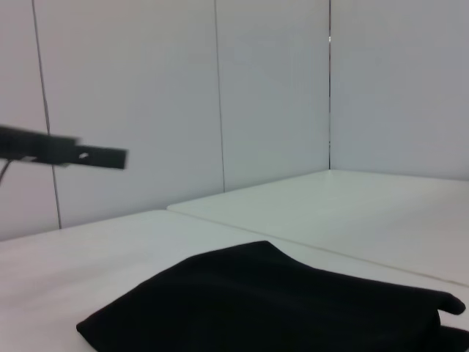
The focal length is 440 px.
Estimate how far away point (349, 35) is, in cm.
119.7
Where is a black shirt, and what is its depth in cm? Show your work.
Location: (278, 304)
Endpoints: (121, 296), (453, 296)
Size in pixels = 453 - 121 = 332 px
Actual size ≈ 32.8 cm
Distance = focal length * actual size / size in pixels = 440 * 32.8 / 332 = 43.5 cm
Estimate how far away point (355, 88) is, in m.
1.210
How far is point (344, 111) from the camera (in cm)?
124.7
